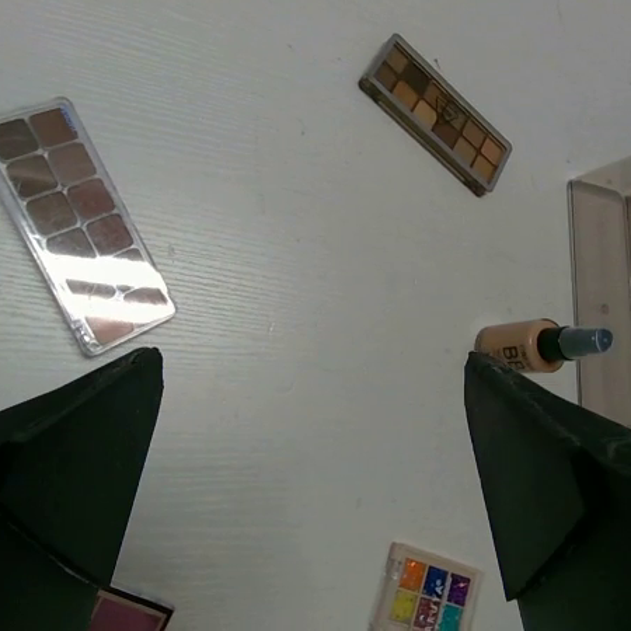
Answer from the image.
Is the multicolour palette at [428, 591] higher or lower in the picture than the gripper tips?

In the picture, the multicolour palette at [428, 591] appears lower than the gripper tips.

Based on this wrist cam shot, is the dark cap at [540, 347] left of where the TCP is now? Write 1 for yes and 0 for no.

0

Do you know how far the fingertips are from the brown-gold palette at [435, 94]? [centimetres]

approx 32.7 cm

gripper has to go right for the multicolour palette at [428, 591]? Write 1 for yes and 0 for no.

1

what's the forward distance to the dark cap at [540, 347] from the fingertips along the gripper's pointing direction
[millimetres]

122 mm ahead.

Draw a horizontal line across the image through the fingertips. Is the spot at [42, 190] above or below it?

The spot at [42, 190] appears above the fingertips in the image.

